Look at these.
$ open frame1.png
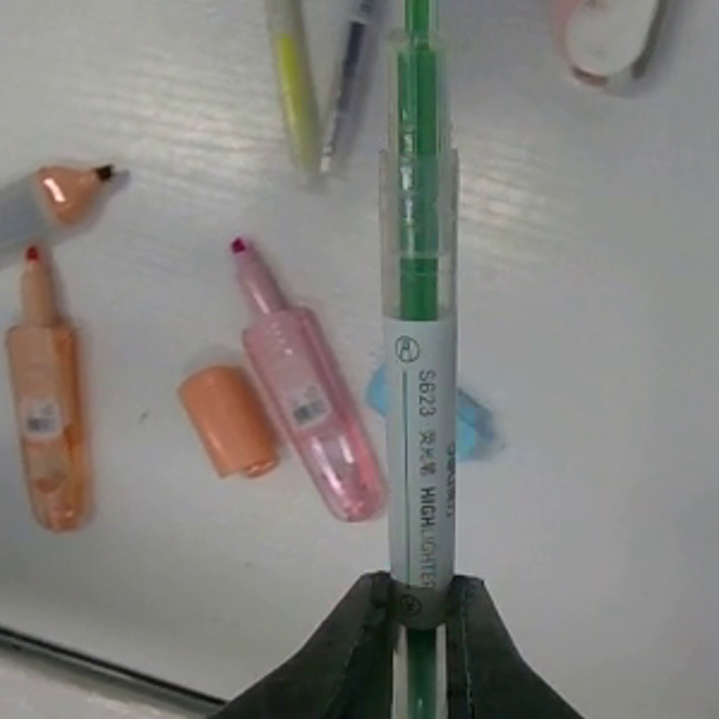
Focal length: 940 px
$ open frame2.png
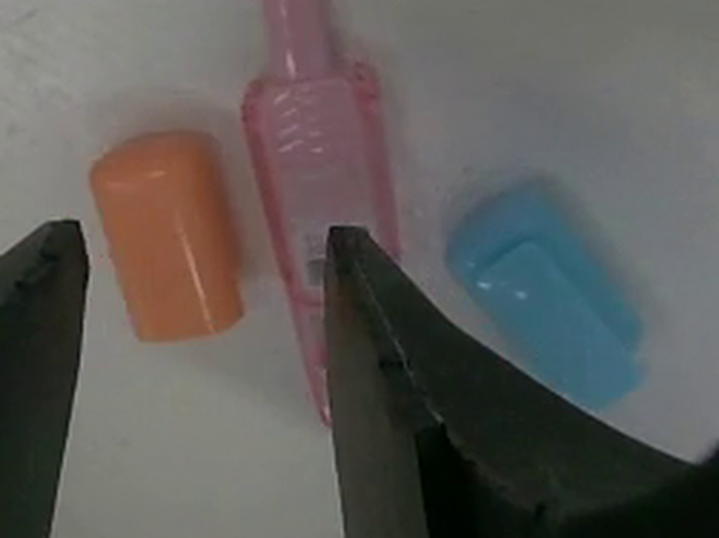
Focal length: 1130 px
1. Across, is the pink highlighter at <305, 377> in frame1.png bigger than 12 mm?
Yes.
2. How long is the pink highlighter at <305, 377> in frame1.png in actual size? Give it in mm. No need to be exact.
115
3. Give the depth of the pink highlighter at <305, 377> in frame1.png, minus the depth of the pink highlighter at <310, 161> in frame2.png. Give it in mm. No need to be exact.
131
